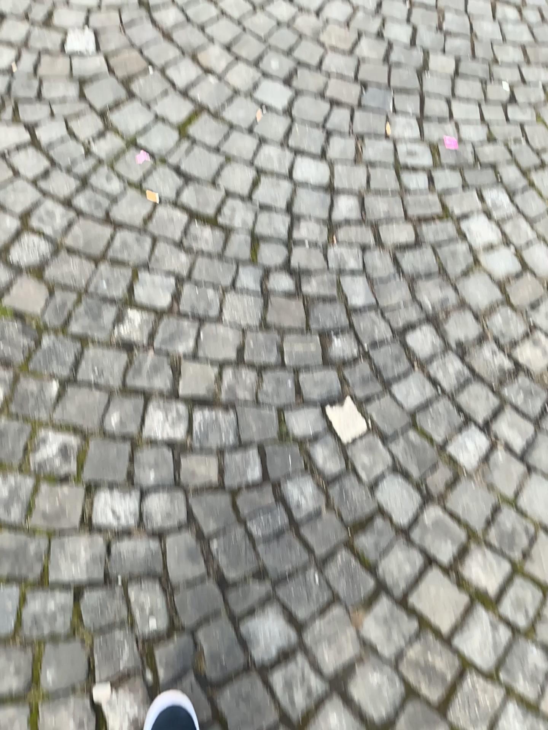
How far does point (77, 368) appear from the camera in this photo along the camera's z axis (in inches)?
53.5

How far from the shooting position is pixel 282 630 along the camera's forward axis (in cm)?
117

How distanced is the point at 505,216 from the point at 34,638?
1.53 meters

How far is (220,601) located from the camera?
1174mm

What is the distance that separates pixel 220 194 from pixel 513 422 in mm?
942

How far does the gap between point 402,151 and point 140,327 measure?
93cm

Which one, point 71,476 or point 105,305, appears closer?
point 71,476

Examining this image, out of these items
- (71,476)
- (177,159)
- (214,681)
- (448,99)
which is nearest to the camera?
(214,681)

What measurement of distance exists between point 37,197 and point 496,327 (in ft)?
4.01

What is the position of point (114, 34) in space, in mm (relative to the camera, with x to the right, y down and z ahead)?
(-475, -970, 1814)

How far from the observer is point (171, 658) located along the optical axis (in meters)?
1.12

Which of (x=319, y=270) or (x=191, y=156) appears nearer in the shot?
(x=319, y=270)

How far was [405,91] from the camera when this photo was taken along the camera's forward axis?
1.86 metres

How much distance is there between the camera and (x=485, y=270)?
1.61m

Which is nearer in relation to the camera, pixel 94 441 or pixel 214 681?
pixel 214 681

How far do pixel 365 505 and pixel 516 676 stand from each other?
16.8 inches

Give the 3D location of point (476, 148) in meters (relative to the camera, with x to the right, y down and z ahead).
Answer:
(0.60, -0.62, 1.79)

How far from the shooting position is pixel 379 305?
5.01 feet

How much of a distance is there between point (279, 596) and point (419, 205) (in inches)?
42.9

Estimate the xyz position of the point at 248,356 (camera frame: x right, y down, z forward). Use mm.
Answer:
(-57, -3, 1416)

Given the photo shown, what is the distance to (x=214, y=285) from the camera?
149cm

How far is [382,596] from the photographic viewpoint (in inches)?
47.8

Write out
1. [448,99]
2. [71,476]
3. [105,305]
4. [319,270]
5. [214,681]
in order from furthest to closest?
[448,99] > [319,270] > [105,305] > [71,476] > [214,681]
